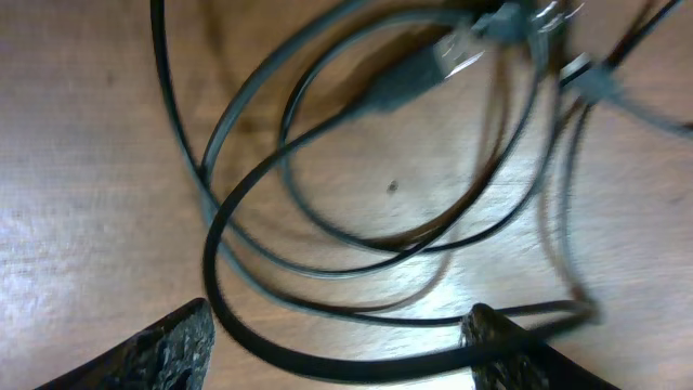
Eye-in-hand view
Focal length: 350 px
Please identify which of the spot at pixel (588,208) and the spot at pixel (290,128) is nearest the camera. the spot at pixel (290,128)
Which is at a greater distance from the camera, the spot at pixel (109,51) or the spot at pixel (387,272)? the spot at pixel (387,272)
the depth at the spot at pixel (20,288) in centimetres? 13.2 centimeters
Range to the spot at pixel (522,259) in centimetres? 17.8 centimeters
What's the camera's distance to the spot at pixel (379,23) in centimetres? 11.8 centimeters
